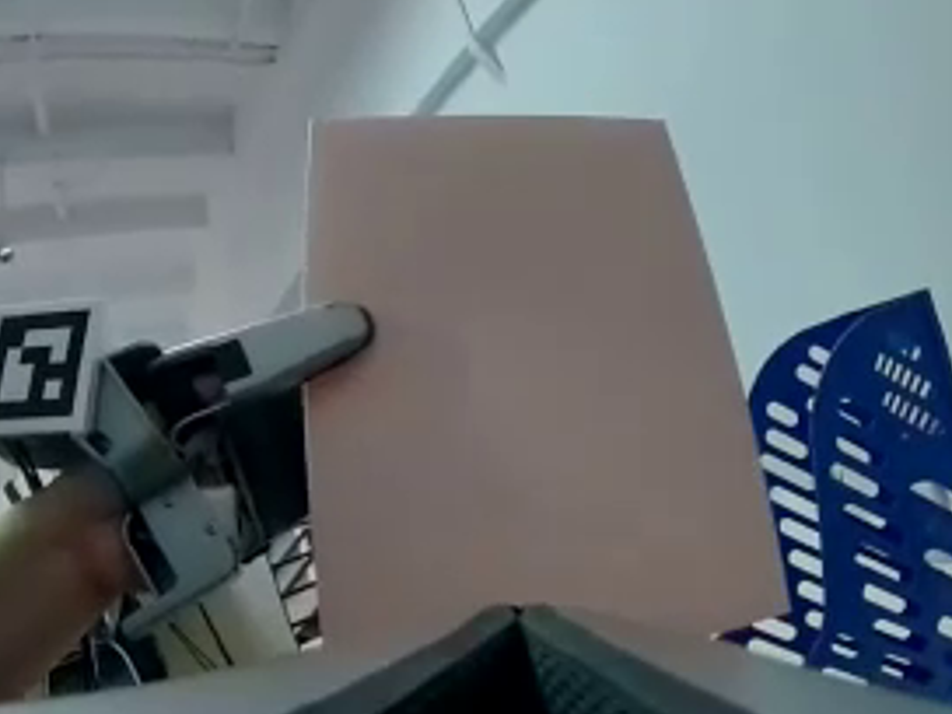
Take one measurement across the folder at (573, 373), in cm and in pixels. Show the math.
Actual span: about 21.7 cm
Edges: (311, 387), (737, 365)
Span in the image = sqrt((737 - 311)^2 + (387 - 365)^2) = 427 px
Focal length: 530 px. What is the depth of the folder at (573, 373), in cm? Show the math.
Depth = focal length * actual span / span in the image = 530 * 21.7 / 427 = 26.9 cm
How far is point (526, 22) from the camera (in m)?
1.336
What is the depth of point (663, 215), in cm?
29.3
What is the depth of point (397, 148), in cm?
28.6
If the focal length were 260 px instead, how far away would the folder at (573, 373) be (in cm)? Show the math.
Depth = focal length * actual span / span in the image = 260 * 21.7 / 427 = 13.2 cm
